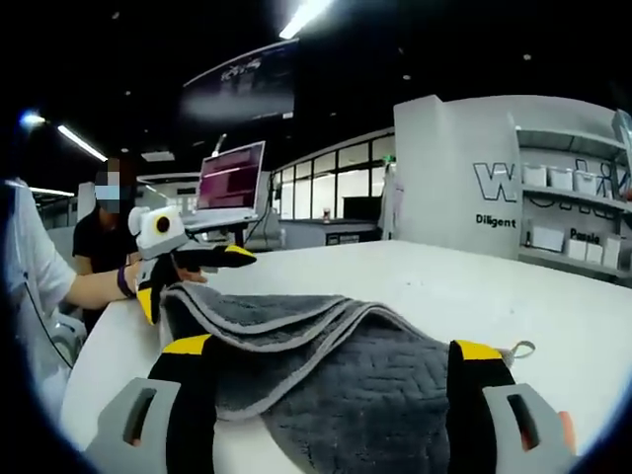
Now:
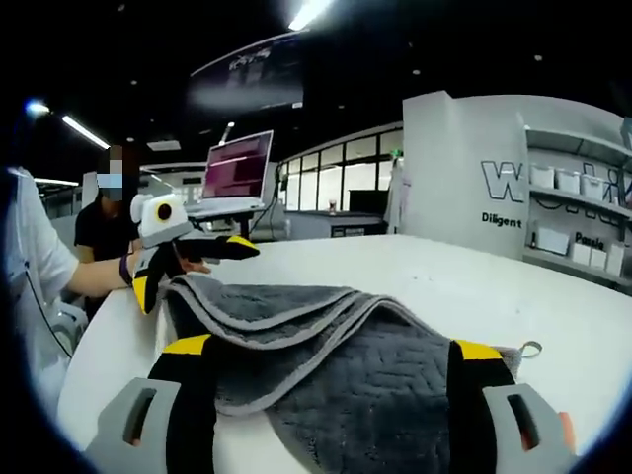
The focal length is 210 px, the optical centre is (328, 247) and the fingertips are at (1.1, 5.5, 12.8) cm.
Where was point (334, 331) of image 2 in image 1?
[325, 338]
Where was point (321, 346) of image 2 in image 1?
[313, 352]
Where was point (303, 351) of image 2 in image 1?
[296, 357]
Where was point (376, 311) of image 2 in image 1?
[367, 318]
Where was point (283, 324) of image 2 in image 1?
[277, 330]
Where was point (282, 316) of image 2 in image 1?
[276, 322]
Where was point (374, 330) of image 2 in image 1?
[366, 336]
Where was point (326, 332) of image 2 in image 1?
[318, 339]
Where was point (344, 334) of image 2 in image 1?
[335, 340]
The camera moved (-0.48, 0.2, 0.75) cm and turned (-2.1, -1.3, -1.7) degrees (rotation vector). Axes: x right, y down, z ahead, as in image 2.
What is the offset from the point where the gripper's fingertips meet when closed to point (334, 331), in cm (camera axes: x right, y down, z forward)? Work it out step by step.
In image 1: (325, 338)
Lens distortion: small
Corrected for the turn = (325, 338) rotated by (2.1, 1.3, 1.7) degrees = (327, 329)
Parallax in x = 327 − 334 = -7 px, too small to triangulate
Estimated depth ≈ 15.4 cm
Right of the camera ≈ 0.5 cm
Down from the camera ≈ 6.6 cm
Offset = (right, down, depth) − fingertips = (0.5, 6.6, 15.4) − (1.1, 5.5, 12.8) = (-0.6, 1.1, 2.6) cm
If I closed now, would that point be between the fingertips? no
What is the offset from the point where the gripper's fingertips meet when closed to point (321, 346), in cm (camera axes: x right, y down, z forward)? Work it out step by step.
In image 1: (313, 352)
Lens distortion: small
Corrected for the turn = (313, 352) rotated by (2.1, 1.3, 1.7) degrees = (315, 342)
Parallax in x = 315 − 321 = -6 px, too small to triangulate
Estimated depth ≈ 14.2 cm
Right of the camera ≈ -0.5 cm
Down from the camera ≈ 7.3 cm
Offset = (right, down, depth) − fingertips = (-0.5, 7.3, 14.2) − (1.1, 5.5, 12.8) = (-1.6, 1.8, 1.4) cm
If I closed now, would that point be between the fingertips? maybe
